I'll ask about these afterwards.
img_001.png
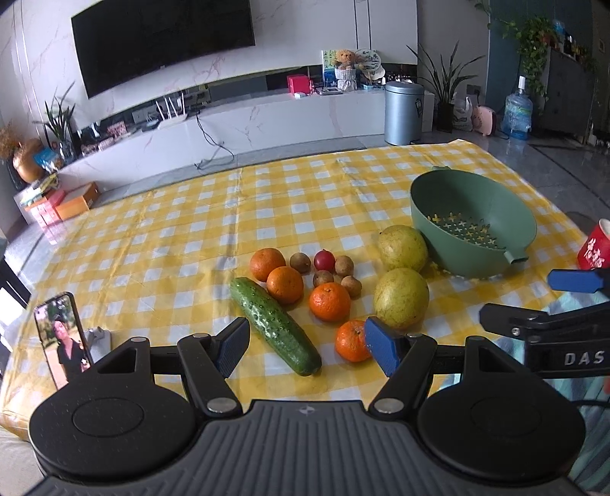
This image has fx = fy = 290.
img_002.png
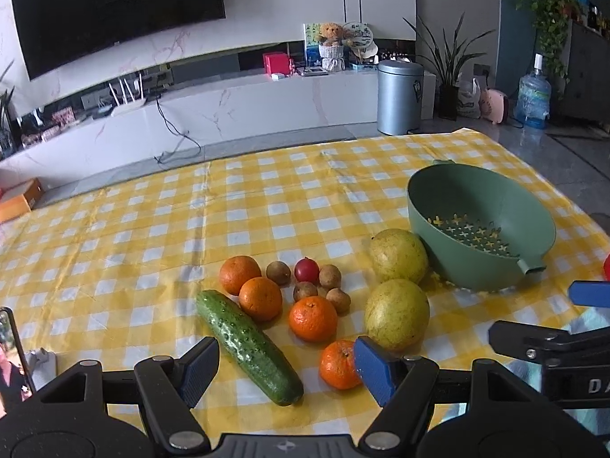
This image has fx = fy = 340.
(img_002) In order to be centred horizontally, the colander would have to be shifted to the left.
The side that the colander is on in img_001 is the right.
